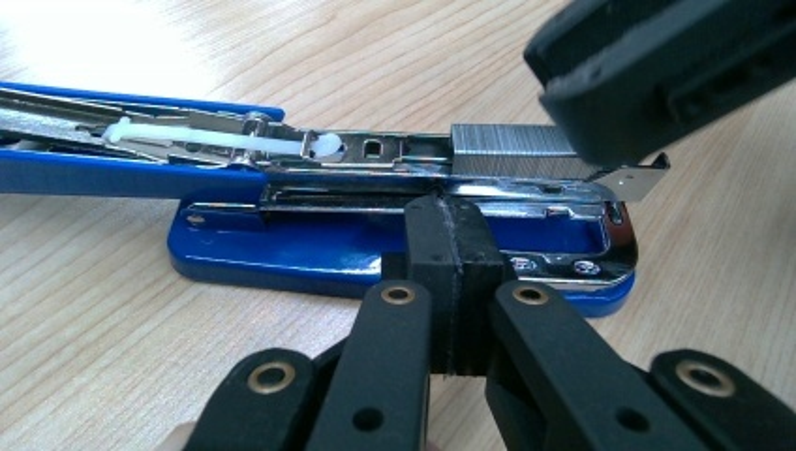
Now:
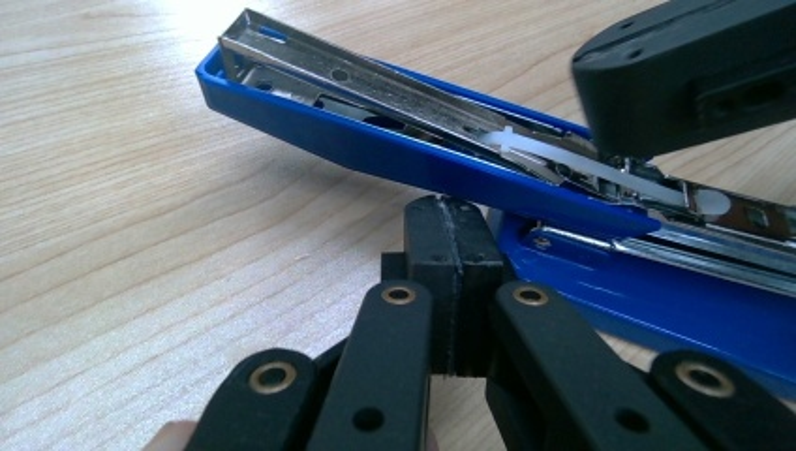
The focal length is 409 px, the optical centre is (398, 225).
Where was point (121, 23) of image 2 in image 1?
out of view
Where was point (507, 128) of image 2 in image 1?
[123, 119]
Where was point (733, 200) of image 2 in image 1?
[351, 137]
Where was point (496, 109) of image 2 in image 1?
[118, 104]
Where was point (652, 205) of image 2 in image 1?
[268, 159]
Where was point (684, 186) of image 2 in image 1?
[305, 136]
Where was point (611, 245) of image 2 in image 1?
[257, 206]
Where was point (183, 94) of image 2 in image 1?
out of view
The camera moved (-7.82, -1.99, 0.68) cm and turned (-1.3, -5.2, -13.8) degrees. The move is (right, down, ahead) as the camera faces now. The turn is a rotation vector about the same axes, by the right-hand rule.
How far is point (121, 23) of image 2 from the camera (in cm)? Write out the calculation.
Match in image 1: out of view, so can't triangulate
Estimated depth ≈ 15.1 cm
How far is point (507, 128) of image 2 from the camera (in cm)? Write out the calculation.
Match in image 1: (123, 119)
Lens distortion: small
With the camera's turn undone = (123, 119) rotated by (1.3, 5.2, 13.8) degrees = (204, 59)
Disparity in x = 204 − 507 = -303 px
Pixels from centre = 204 − 398 = -194 px
Depth = (focal length × move right − pixels from centre × move ahead) ÷ disparity = (409 × (-7.82) − (-194) × 0.68) ÷ (-303) = (-3198.38 − (-131.92)) ÷ (-303) = -3066.46 ÷ (-303) = 10.1 cm
